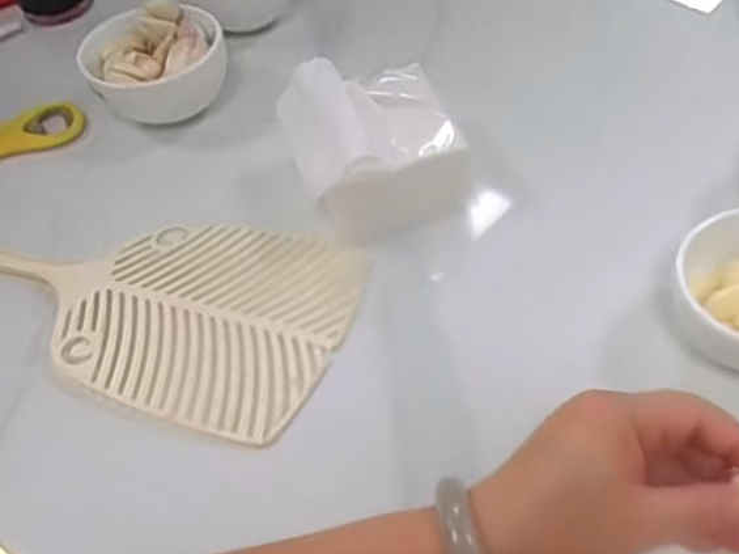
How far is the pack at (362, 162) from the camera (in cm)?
46.6
